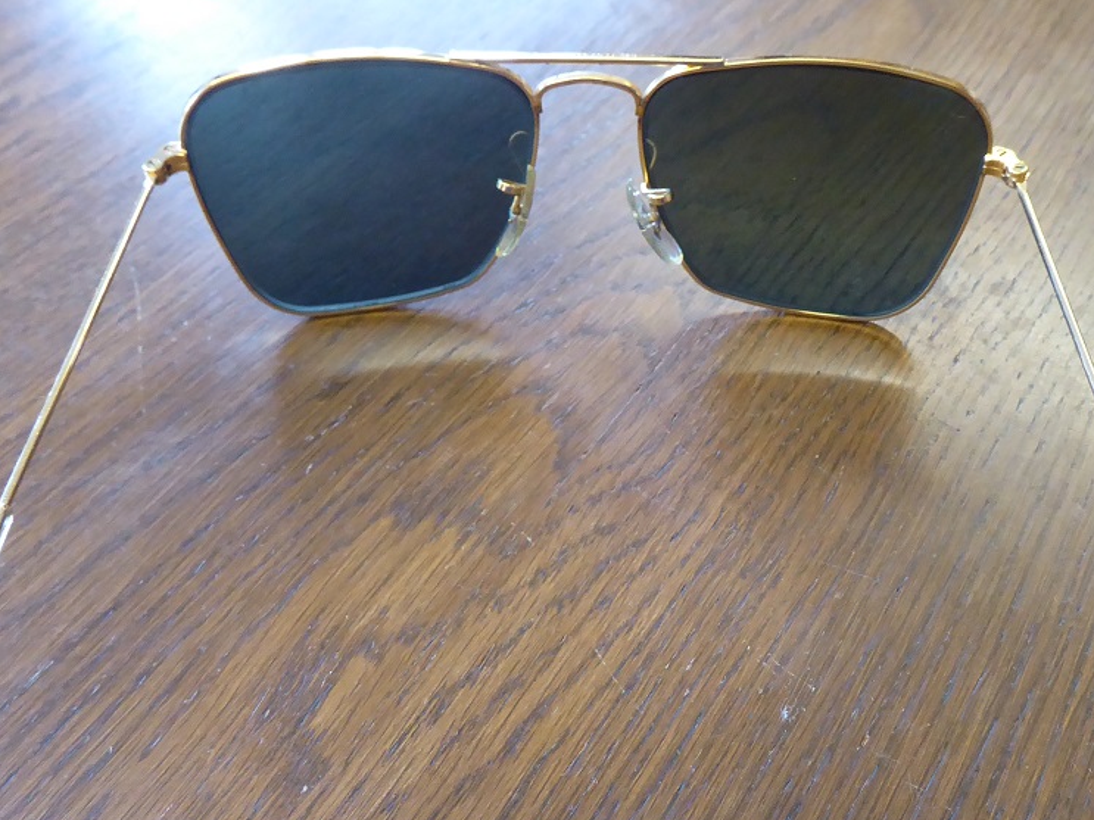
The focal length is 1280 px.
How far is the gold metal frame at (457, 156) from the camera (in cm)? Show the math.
Edges: (169, 161), (988, 167)
Actual span ≈ 13.0 cm
Span in pixels = √((988 - 169)² + (167 - 161)²) = 819 px
Distance = focal length · actual span / span in pixels = 1280 · 13.0 / 819 = 20.3 cm
